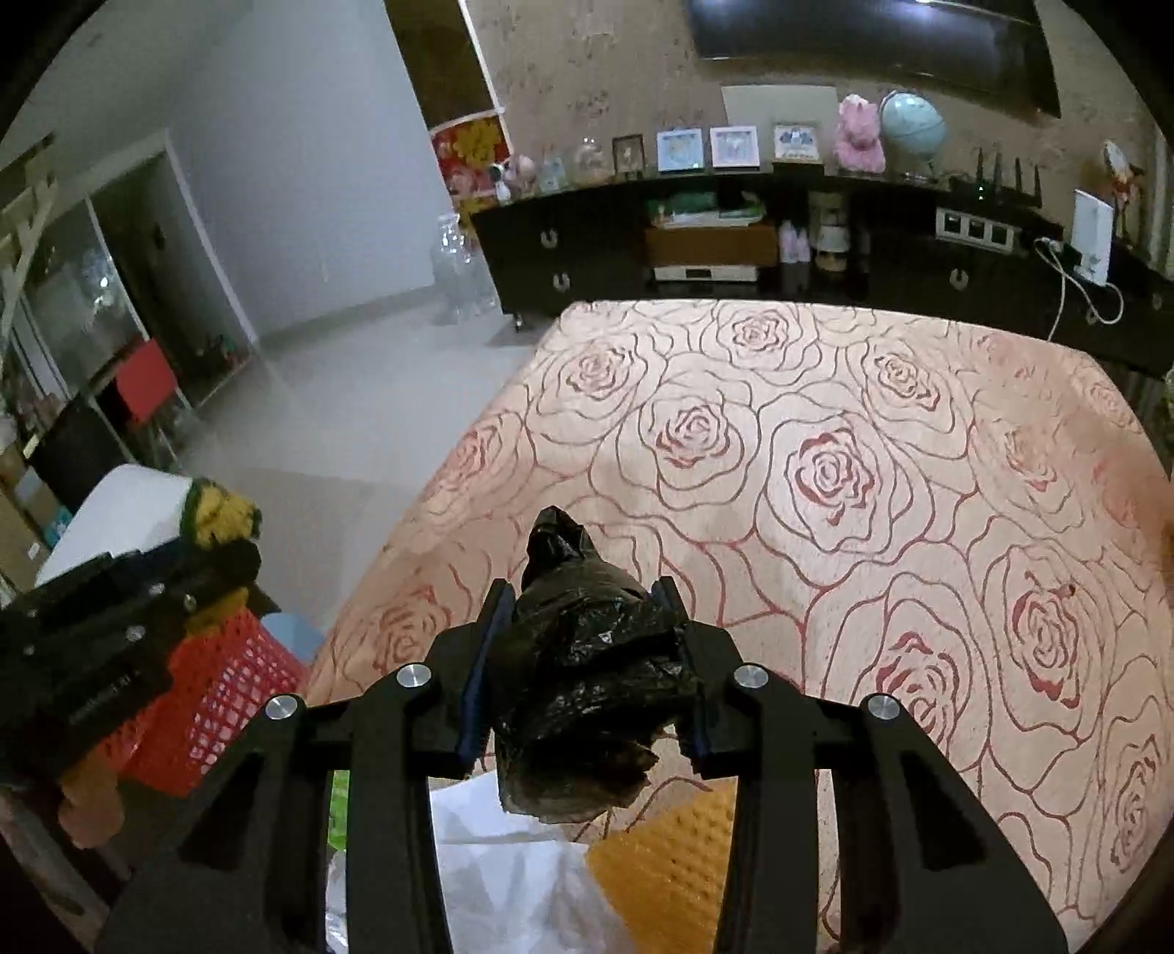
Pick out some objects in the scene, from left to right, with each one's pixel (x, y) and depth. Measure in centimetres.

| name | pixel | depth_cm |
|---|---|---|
| black tv cabinet | [544, 254] | 118.6 |
| picture frame | [552, 177] | 110.4 |
| picture frame | [629, 154] | 96.9 |
| picture frame | [678, 150] | 91.5 |
| picture frame | [732, 146] | 85.4 |
| picture frame | [796, 143] | 77.6 |

